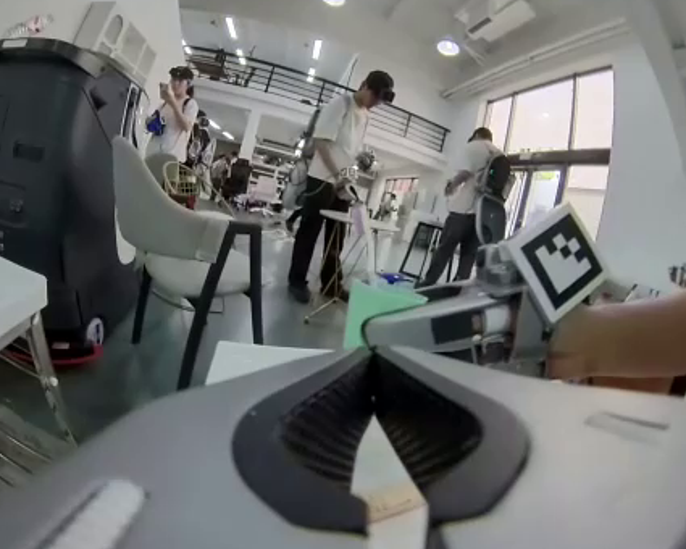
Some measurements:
<question>How far is pixel x=402, y=70 from where the picture was taken, in feet? Answer in a sentence.</question>
<answer>Its depth is about 15.0 feet.</answer>
<question>Would pixel x=234, y=71 be farther from the viewpoint than pixel x=215, y=120?</question>
<answer>nope</answer>
<question>I'm checking: pixel x=514, y=204 further than 33 feet from the camera?</question>
<answer>nope</answer>
<question>From this vantage point, how far off is pixel x=459, y=108, in feet? Tell me briefly.</question>
<answer>17.0 feet, roughly.</answer>
<question>Looking at this photo, what's the depth of pixel x=270, y=36, in feet? Tell me briefly.</question>
<answer>13.2 feet, roughly.</answer>
<question>What's the straight distance from pixel x=402, y=70 over to pixel x=270, y=36, in feet? Tell me briefly.</question>
<answer>Close to 11.2 feet.</answer>
<question>what is distance of pixel x=552, y=141 to the camera
Give it in feet. Answer in a sentence.</question>
<answer>It's 10.7 feet away.</answer>
